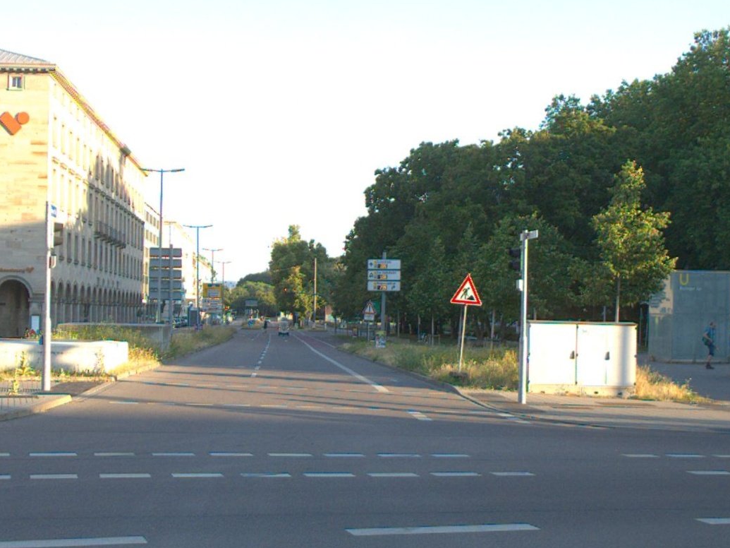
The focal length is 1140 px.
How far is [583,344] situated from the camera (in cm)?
2860

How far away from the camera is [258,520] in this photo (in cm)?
925

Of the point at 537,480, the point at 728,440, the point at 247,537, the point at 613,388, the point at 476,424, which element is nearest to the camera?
the point at 247,537

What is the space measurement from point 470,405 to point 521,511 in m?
15.1

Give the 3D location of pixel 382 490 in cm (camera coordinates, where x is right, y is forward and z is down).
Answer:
(17, 1122, 204)

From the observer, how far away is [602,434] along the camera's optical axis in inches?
751

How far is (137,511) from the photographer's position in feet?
31.4

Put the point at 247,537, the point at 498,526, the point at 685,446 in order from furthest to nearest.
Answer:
the point at 685,446 > the point at 498,526 > the point at 247,537

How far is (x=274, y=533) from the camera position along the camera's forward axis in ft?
28.4

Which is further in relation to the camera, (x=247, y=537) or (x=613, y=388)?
(x=613, y=388)

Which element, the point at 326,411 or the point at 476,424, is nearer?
the point at 476,424

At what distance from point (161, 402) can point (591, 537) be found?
1466 cm

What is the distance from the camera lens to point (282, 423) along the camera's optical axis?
18823 mm

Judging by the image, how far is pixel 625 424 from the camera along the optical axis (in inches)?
841

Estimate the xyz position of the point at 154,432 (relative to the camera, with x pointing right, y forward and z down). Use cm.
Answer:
(-314, 1679, 225)

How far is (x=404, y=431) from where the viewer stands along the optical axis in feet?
60.1

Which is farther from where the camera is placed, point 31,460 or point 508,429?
point 508,429

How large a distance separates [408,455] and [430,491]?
3498 millimetres

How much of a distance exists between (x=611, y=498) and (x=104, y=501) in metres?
4.75

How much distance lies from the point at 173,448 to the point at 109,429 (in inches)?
111

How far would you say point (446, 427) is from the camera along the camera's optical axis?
1938 cm

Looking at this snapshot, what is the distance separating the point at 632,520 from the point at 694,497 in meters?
1.74

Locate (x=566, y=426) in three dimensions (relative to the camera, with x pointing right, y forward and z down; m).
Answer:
(3.71, 21.07, 2.67)
